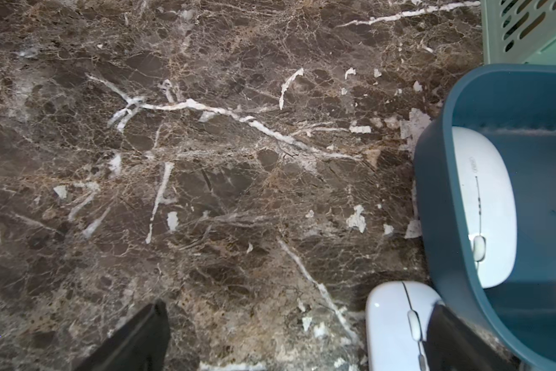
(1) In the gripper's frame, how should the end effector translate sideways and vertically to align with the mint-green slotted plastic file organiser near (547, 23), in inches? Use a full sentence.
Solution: Aligning the claw with the mint-green slotted plastic file organiser near (547, 23) in gripper coordinates takes 7.2 in right and 3.0 in up.
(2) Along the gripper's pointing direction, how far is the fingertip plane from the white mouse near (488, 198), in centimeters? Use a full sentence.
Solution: The along-axis distance from the fingertips to the white mouse near (488, 198) works out to 9.5 cm.
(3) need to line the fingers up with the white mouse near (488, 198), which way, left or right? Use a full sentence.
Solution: The white mouse near (488, 198) lies to the gripper's right.
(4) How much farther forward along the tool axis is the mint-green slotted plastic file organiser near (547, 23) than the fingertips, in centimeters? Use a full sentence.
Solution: The remaining forward travel before the fingers are even with the mint-green slotted plastic file organiser near (547, 23) is 16.1 cm.
